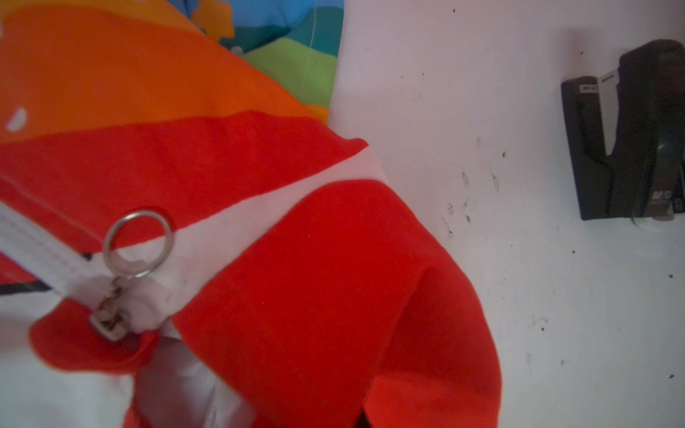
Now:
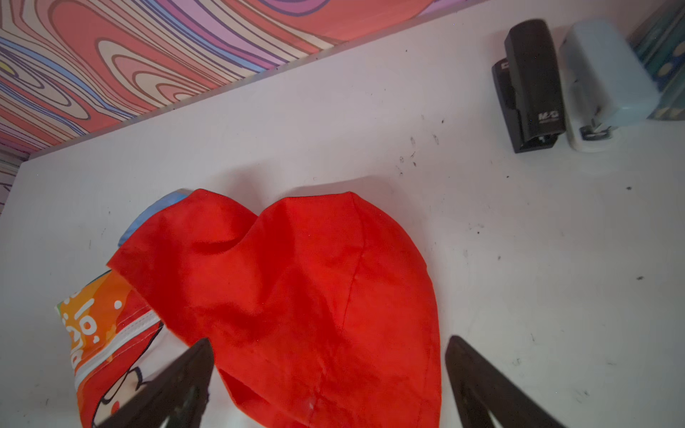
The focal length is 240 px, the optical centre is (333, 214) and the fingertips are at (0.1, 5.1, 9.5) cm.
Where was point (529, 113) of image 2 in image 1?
[641, 185]
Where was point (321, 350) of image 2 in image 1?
out of view
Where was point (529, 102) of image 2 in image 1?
[648, 171]
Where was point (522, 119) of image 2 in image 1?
[616, 183]
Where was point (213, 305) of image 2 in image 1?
out of view
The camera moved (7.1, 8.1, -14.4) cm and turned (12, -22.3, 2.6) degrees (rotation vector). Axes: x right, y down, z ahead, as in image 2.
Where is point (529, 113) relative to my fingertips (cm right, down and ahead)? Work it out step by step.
Match in image 1: (641, 185)
Lens distortion: small
Without the rotation = (641, 185) rotated by (-12, 22.3, -2.6) degrees = (1165, 197)
Shift in x = 1165 - 529 = 636 px
Pixels from centre = 1165 - 333 = 832 px
Depth = (focal length * move right - pixels from centre * move ahead) / shift = (240 * 7.1 - 832 * (-14.4)) / 636 = (1704 - (-11980.8)) / 636 = 13684.8 / 636 = 21.5 cm
Right of the camera: about 17.6 cm
Down from the camera: about -8.4 cm
Offset = (right, down, depth) - fingertips = (17.6, -8.4, 21.5) - (0.1, 5.1, 9.5) = (17.5, -13.5, 12.0) cm
If I closed now, would that point be between the fingertips? no
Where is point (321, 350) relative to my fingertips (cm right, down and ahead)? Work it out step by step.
Match in image 1: out of view, so can't triangulate
Depth by eye: about 20.6 cm
Right of the camera: about -1.0 cm
Down from the camera: about 11.0 cm
Offset = (right, down, depth) - fingertips = (-1.0, 11.0, 20.6) - (0.1, 5.1, 9.5) = (-1.1, 5.9, 11.1) cm
If I closed now, would that point be between the fingertips? no
